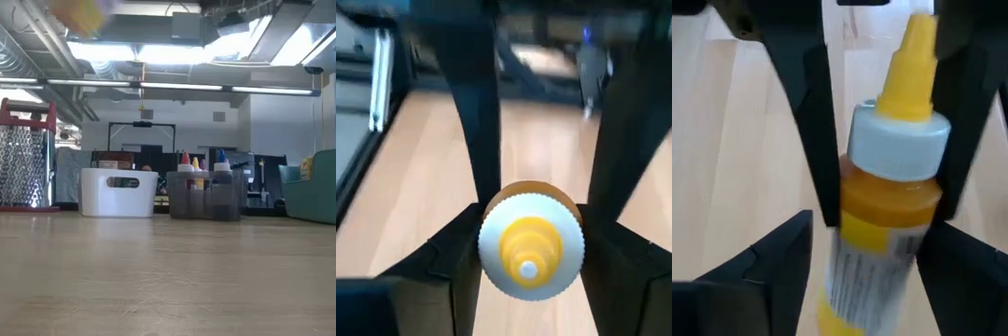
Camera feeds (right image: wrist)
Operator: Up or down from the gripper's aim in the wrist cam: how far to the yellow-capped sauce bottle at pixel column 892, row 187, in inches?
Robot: Up by 0.9 in
